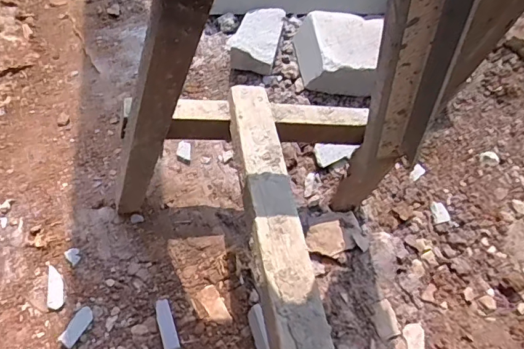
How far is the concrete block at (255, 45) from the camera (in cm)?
109.0
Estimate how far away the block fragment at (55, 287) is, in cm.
75.7
